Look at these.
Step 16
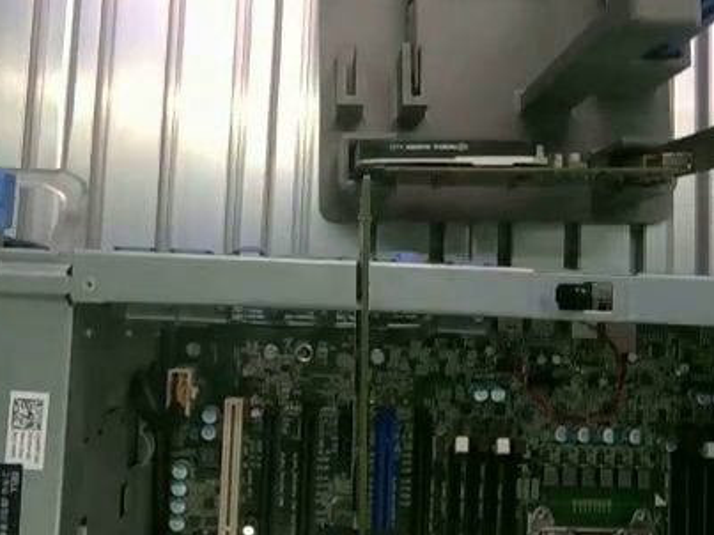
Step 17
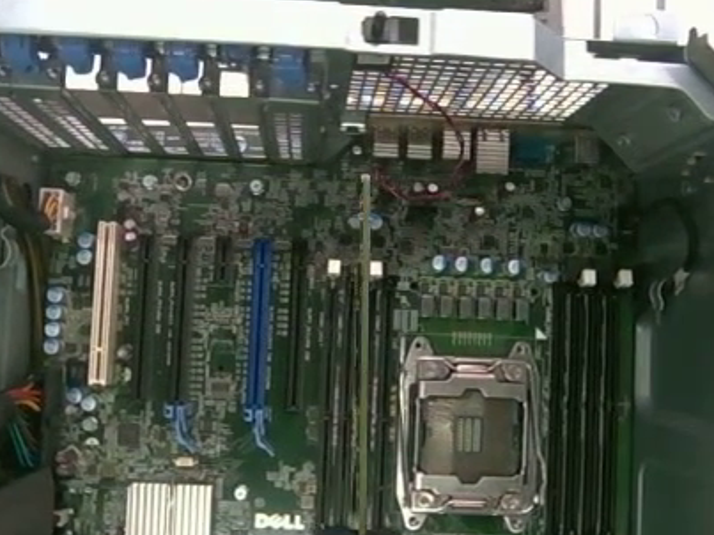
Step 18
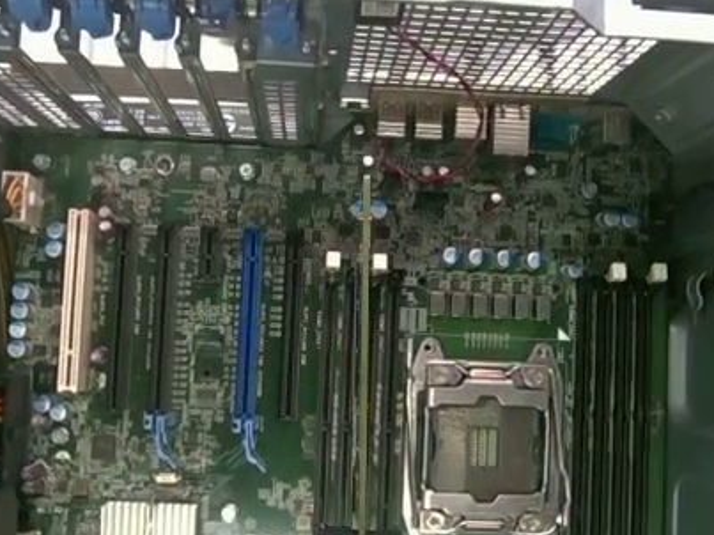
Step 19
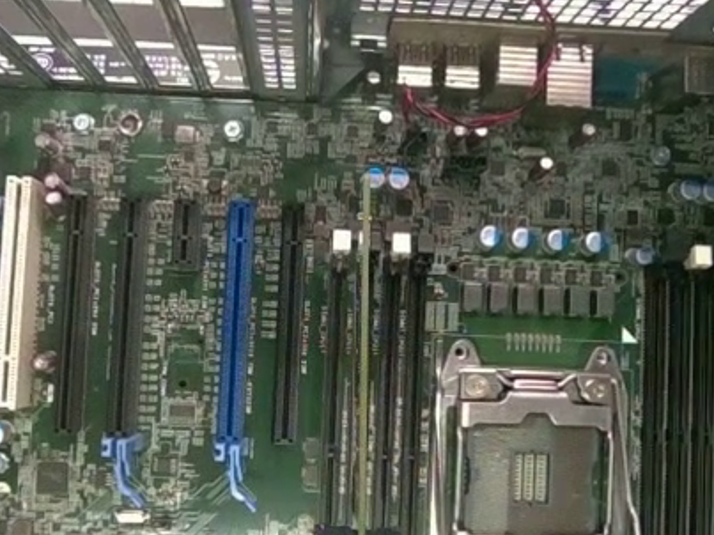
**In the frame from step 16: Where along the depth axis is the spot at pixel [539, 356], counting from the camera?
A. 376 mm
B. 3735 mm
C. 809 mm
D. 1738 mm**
A

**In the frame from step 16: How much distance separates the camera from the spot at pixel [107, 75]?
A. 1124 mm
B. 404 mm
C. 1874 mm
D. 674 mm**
B

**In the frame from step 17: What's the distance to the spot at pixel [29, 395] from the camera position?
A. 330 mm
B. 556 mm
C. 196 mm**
A

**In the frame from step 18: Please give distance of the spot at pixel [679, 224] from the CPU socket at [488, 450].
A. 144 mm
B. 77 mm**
A

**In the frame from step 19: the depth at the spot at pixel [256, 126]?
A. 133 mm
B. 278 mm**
B

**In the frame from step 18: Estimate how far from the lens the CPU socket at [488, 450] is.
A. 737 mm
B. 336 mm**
B

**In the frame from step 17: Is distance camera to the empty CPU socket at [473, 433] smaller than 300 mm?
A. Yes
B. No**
B

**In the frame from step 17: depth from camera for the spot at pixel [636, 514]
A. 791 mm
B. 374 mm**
B

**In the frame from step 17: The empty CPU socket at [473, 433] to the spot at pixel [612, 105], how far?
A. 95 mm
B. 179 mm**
B

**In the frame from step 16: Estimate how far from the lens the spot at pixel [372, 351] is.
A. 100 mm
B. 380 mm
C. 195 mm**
B

